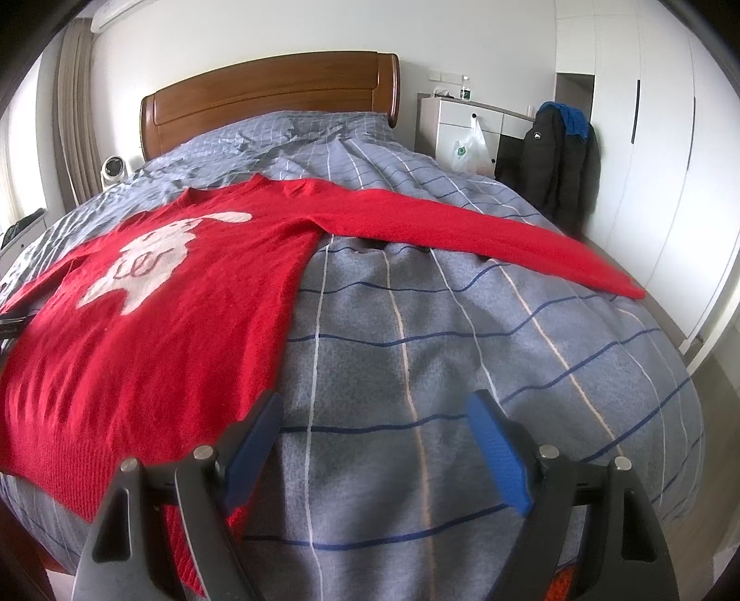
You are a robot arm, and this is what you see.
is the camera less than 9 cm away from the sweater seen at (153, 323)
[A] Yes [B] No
B

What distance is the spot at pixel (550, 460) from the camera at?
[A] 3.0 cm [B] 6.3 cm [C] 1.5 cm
B

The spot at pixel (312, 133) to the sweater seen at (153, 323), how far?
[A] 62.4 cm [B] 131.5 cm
B

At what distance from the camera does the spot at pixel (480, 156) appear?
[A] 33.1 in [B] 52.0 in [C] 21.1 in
B

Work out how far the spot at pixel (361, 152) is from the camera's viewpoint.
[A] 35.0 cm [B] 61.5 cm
B

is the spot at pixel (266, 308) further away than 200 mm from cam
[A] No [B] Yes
A

